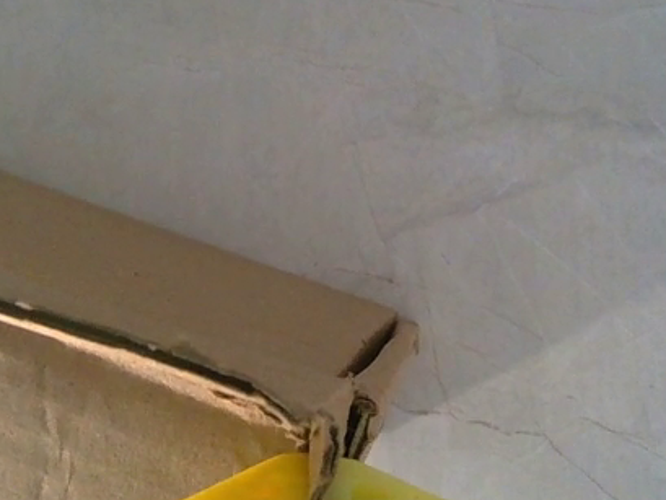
Please tell me the depth of the surface at (x=655, y=360) as seen from the camera. Give it in cm. Roughly is fine. Format: JSON
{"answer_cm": 24}

How much distance separates the camera from the surface at (x=648, y=479) (cm)? Roughly is fine. Format: JSON
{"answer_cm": 24}

how far the surface at (x=507, y=347) from the surface at (x=655, y=360)
Give it in cm. Roughly is fine. Format: JSON
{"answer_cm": 5}

Please tell me the depth of the surface at (x=507, y=347) as seen from the camera. Give it in cm. Roughly is fine. Format: JSON
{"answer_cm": 25}

If I drew a straight line from the surface at (x=499, y=290) to the surface at (x=376, y=26), how long would it be (cm)? Roughly is fine. Format: JSON
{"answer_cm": 12}

